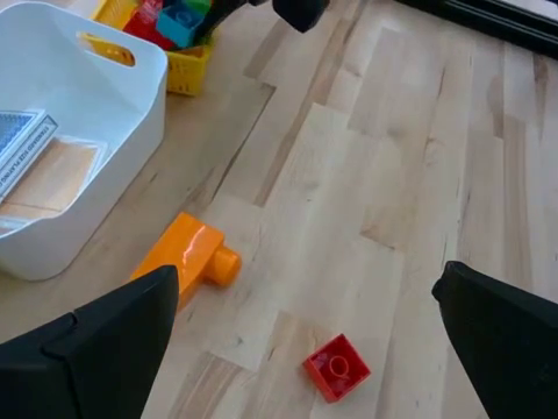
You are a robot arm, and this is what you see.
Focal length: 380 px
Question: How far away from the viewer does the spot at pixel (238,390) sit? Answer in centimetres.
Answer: 25.2 cm from the camera.

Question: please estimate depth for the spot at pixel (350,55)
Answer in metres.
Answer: The spot at pixel (350,55) sits about 0.476 m away.

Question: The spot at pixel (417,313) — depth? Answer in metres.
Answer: 0.305 m from the camera.

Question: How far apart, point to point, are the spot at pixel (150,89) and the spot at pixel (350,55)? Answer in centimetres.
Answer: Approximately 26.7 cm.

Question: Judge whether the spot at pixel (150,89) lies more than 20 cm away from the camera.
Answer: Yes.

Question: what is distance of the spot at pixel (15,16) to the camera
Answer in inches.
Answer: 11.7 in or so.

